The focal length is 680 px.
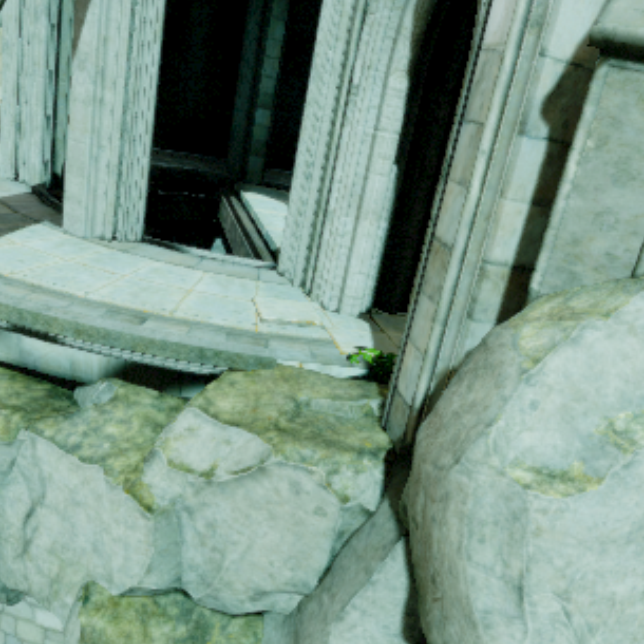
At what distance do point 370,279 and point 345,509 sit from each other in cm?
431

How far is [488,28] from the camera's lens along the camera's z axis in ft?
16.8

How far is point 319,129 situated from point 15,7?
6.29m

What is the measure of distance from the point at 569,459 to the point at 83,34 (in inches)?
337

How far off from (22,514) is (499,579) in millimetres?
5017

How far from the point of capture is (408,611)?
506cm

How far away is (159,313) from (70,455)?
2041 millimetres

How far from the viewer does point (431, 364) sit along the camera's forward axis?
18.3ft

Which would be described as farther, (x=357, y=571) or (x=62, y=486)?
(x=62, y=486)

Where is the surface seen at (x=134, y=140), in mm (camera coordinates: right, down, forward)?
(-2666, -2586, 9939)

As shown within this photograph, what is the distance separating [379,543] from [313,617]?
35.1 inches

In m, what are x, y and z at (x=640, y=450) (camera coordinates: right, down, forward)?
(1.78, 0.72, 3.65)

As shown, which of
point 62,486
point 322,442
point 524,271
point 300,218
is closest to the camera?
point 524,271

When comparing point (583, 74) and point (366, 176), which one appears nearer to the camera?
point (583, 74)

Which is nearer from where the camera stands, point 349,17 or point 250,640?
point 250,640

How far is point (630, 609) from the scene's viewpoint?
149 inches

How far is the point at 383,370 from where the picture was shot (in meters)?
7.27

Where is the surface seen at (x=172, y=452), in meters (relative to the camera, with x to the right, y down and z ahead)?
(-1.33, 1.19, 6.12)

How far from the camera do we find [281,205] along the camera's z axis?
1618 centimetres

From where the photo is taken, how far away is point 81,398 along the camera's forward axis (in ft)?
24.5

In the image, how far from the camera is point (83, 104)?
961cm

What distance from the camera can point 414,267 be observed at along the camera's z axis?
31.2 ft

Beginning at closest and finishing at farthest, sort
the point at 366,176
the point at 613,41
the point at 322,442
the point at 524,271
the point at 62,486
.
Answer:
the point at 613,41, the point at 524,271, the point at 322,442, the point at 62,486, the point at 366,176
